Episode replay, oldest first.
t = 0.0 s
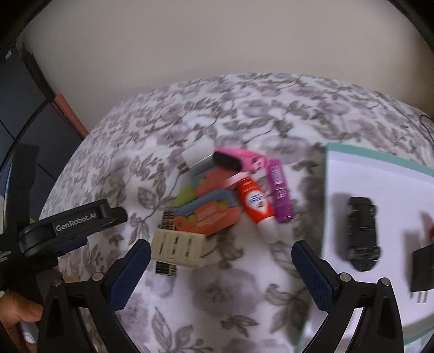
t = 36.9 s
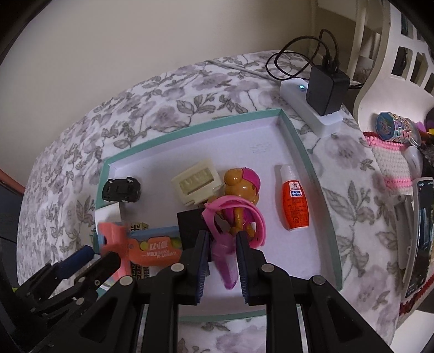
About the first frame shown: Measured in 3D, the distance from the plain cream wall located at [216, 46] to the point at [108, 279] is 0.565 m.
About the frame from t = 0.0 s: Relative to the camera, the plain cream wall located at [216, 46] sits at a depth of 0.404 m.
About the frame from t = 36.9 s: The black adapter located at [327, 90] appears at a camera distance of 0.157 m.
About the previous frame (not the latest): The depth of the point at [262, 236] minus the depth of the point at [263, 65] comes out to -0.234 m.
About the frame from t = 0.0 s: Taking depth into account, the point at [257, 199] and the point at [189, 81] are 0.508 m apart.
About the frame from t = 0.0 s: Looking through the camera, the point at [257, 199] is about 0.172 m away.
